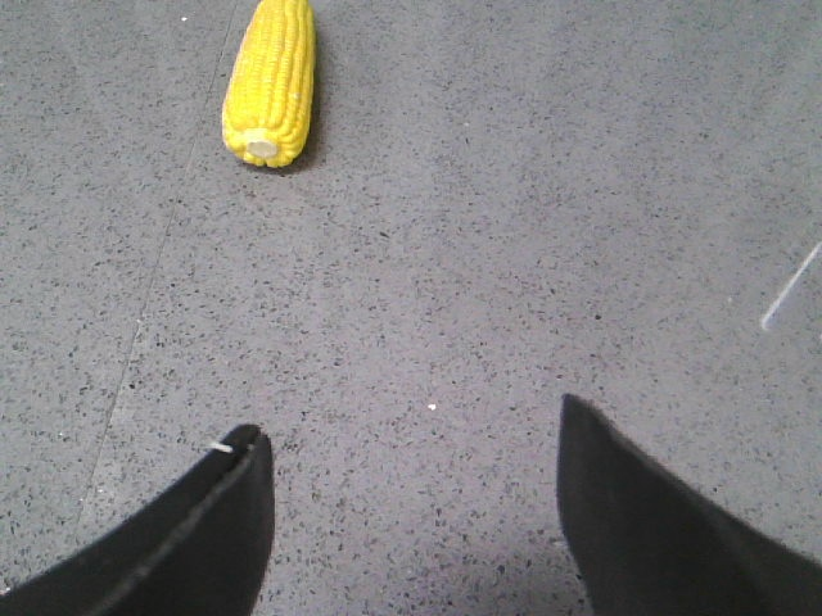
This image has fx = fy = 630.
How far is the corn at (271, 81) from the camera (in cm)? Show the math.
Actual size ≈ 4.9 cm
Endpoints: (232, 77), (312, 86)
Apparent size = √((312 − 232)² + (86 − 77)²) = 81 px
Distance = focal length × actual size / apparent size = 630 × 4.9 / 81 = 38.1 cm
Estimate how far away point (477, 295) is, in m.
0.340
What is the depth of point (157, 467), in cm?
28.0
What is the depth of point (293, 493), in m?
0.274
